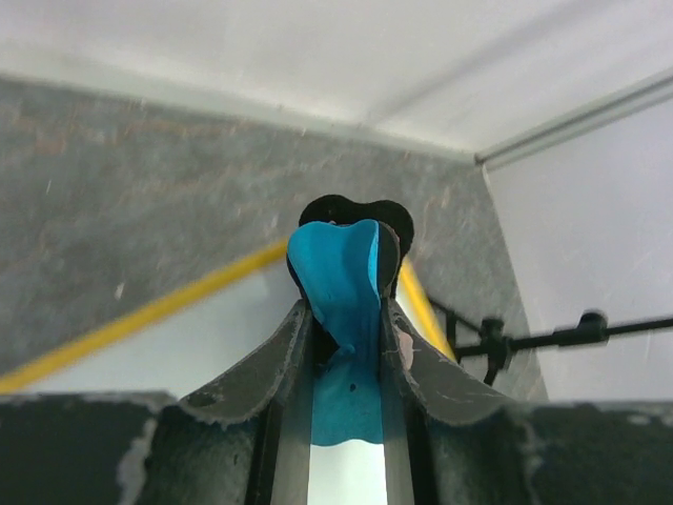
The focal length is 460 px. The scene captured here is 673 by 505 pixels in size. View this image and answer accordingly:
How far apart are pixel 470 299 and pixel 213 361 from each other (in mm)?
428

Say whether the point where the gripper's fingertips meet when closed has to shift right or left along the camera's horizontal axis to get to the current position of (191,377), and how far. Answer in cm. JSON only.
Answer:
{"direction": "left", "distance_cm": 5.4}

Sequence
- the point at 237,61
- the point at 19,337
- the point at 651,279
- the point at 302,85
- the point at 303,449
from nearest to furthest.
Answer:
the point at 303,449
the point at 19,337
the point at 237,61
the point at 302,85
the point at 651,279

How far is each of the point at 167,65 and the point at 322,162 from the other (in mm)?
147

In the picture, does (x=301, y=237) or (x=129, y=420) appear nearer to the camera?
(x=129, y=420)

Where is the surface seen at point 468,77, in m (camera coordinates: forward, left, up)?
(0.445, -0.131, 0.174)

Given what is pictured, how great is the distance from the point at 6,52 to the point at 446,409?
0.996 feet

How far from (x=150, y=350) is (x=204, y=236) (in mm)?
153

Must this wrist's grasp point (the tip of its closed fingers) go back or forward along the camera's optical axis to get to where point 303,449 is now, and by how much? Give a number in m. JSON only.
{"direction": "back", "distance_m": 0.042}

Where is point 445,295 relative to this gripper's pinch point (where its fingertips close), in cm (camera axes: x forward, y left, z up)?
(34.8, -11.7, -2.8)

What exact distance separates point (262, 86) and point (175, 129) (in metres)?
0.098

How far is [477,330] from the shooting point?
42.5 centimetres

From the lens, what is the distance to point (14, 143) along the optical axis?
0.241 meters

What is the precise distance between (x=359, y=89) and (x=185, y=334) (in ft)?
1.062

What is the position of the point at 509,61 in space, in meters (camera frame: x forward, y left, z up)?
(0.431, -0.167, 0.184)

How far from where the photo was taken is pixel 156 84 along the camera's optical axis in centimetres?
31.5

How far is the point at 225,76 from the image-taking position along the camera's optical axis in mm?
350

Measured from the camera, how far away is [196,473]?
0.150 ft

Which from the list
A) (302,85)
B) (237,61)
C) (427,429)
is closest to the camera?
(427,429)

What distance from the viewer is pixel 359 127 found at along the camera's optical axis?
1.551ft

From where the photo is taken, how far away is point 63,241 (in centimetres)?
24.4

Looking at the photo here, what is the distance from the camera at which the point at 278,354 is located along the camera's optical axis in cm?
9.9

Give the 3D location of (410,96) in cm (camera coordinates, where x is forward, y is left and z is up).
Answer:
(45.8, -7.6, 15.9)

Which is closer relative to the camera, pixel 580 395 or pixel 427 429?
pixel 427 429

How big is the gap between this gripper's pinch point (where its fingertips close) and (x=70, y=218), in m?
0.183

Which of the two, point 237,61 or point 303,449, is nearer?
point 303,449

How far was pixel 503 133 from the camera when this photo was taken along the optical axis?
24.77 inches
